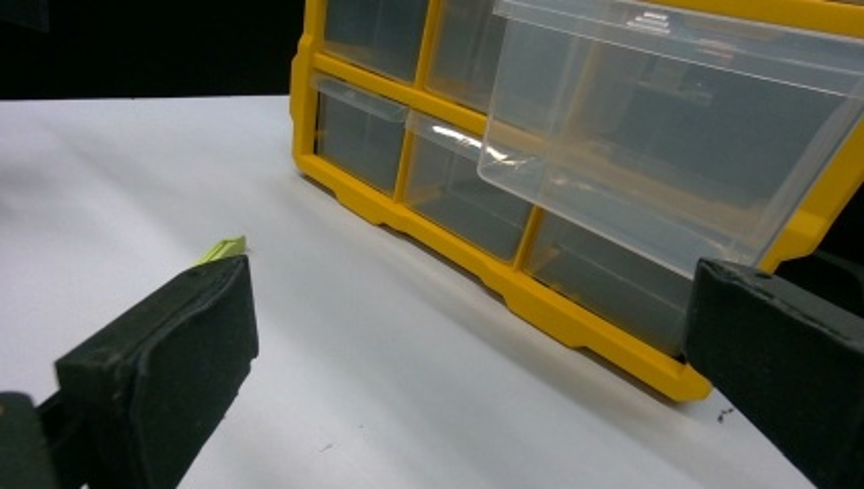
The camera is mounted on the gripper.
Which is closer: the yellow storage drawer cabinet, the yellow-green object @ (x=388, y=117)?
The yellow storage drawer cabinet.

